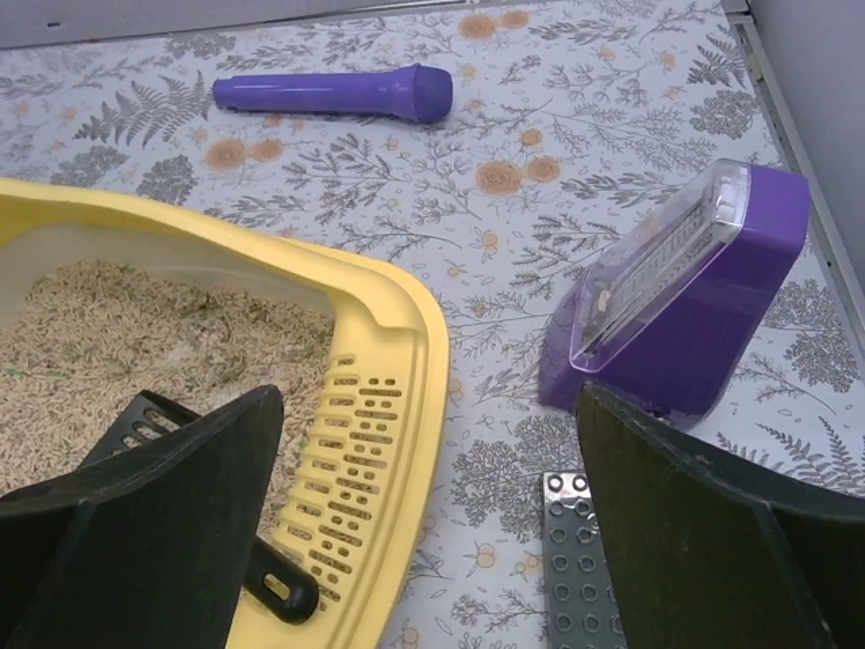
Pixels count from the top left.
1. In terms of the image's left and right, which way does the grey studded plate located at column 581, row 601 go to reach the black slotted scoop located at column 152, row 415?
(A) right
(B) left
B
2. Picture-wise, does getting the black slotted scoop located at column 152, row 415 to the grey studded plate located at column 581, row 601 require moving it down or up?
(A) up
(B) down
B
